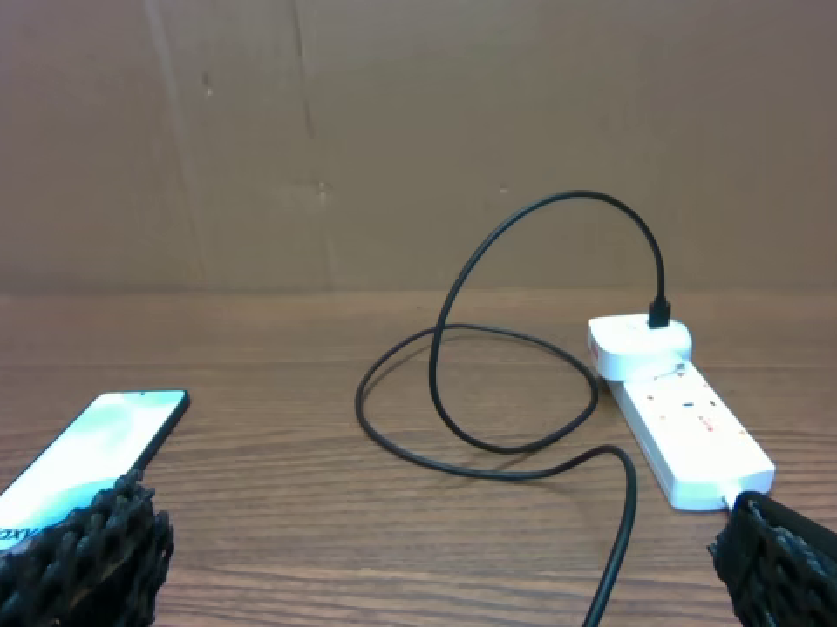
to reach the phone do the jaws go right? no
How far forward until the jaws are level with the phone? Still 0.253 metres.
